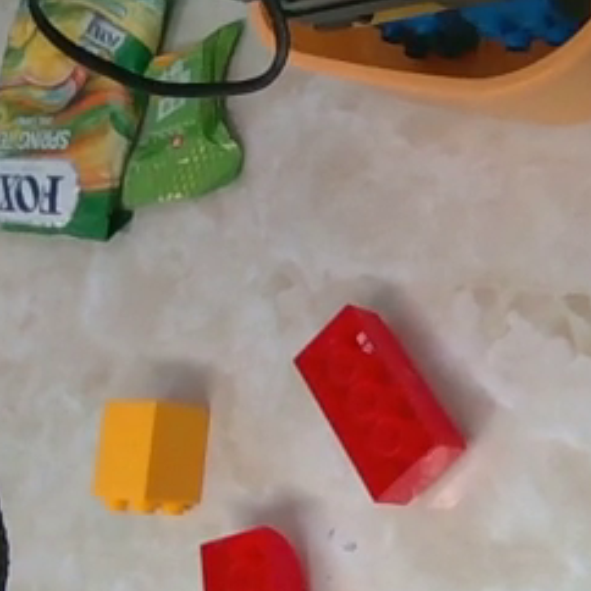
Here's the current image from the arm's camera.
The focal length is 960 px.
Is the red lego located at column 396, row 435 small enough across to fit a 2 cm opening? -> no
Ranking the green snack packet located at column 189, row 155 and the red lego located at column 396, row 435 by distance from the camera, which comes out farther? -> the green snack packet
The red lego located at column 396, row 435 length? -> 6.6 cm
